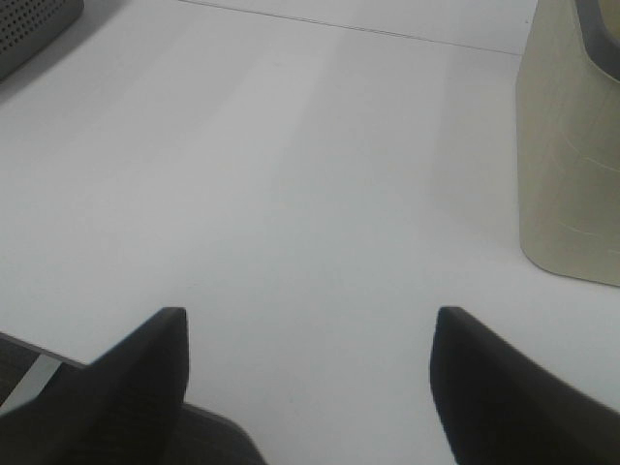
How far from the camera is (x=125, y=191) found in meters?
0.494

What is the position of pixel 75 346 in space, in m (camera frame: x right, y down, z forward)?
(-0.185, 0.103, 0.385)

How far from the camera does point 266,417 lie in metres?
0.347

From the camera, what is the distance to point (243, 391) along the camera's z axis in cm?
35.9

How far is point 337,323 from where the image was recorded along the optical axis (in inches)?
15.55

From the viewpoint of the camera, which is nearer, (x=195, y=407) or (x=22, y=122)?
(x=195, y=407)

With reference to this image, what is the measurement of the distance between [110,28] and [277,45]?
0.247m

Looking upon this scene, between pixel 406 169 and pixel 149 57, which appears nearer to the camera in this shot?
pixel 406 169

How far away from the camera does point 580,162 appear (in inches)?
13.35

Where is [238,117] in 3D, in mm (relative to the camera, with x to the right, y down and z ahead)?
(-84, -115, 570)

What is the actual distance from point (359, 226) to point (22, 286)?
30.2 centimetres

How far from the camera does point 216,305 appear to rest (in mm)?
407

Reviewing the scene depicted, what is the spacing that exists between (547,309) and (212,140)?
1.223ft

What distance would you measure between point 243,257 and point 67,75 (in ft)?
1.263

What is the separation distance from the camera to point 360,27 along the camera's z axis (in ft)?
2.301

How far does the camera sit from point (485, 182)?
19.55 inches

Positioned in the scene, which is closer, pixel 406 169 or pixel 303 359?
pixel 303 359

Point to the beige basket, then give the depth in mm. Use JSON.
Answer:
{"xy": [572, 165], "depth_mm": 347}
